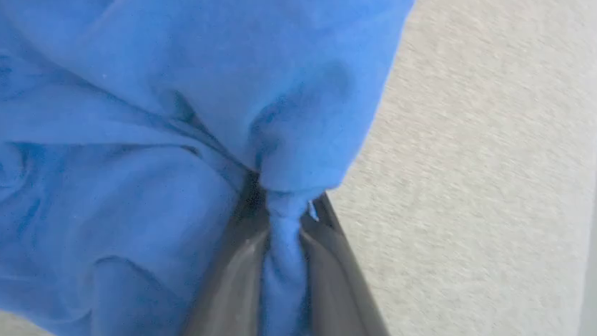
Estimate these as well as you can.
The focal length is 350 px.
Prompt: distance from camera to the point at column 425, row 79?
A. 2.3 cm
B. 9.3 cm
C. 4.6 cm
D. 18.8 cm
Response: D. 18.8 cm

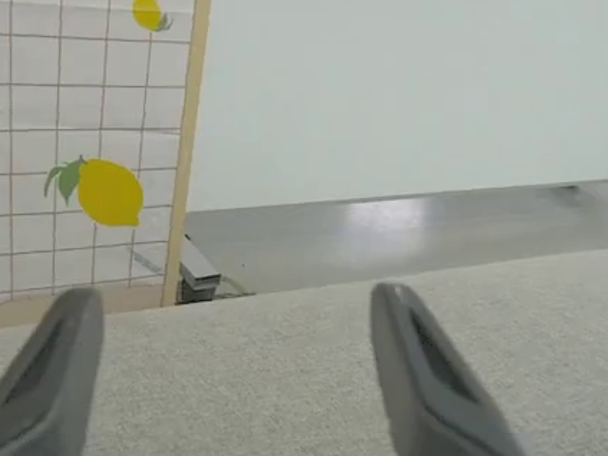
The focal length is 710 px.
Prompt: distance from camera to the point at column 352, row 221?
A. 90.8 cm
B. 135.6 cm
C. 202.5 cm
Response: B. 135.6 cm

